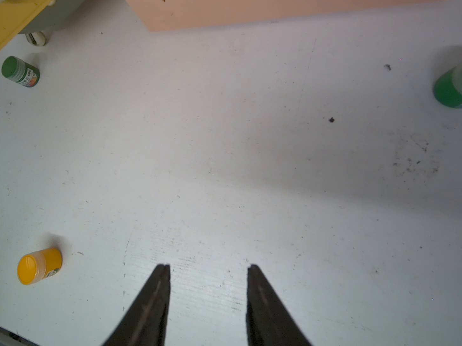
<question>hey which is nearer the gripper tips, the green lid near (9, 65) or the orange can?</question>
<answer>The orange can</answer>
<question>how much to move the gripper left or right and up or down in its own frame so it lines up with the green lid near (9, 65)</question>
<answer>290 mm to the left; 57 mm up</answer>
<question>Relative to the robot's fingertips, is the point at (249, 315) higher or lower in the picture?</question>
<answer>Lower</answer>
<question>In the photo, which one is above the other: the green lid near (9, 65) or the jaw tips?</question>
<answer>The green lid near (9, 65)</answer>
